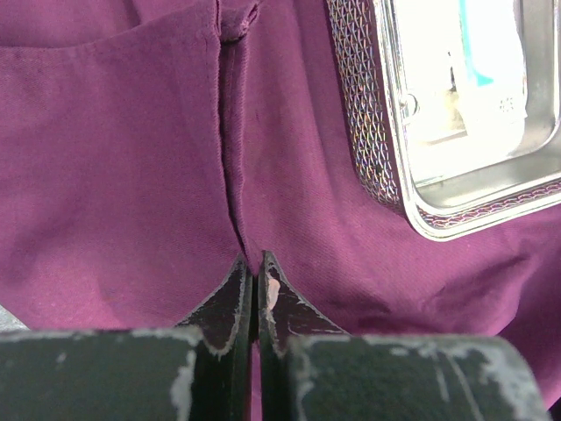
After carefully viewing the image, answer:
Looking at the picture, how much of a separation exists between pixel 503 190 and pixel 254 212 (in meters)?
0.148

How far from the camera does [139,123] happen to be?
0.206 metres

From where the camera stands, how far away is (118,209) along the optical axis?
21.1cm

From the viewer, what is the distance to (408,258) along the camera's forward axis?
279 mm

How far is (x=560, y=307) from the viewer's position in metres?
0.304

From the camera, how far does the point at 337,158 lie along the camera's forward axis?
242 millimetres

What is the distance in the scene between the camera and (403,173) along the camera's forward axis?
18.9 cm

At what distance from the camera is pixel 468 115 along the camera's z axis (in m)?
0.250

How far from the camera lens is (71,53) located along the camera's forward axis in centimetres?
19.3

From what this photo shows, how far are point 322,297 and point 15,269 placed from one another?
0.608 ft

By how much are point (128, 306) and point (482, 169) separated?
0.252 metres

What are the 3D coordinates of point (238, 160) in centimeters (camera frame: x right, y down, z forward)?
(-2.4, -2.9, 21.6)

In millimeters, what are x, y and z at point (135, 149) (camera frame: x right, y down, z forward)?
(-81, -34, 208)

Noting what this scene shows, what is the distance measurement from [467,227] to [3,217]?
251mm

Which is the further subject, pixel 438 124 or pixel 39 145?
pixel 438 124

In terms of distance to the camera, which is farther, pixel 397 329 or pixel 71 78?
pixel 397 329

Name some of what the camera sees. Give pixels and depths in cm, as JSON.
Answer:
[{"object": "tray", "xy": [409, 193], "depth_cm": 19.1}]

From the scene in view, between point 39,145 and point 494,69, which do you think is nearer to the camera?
point 39,145
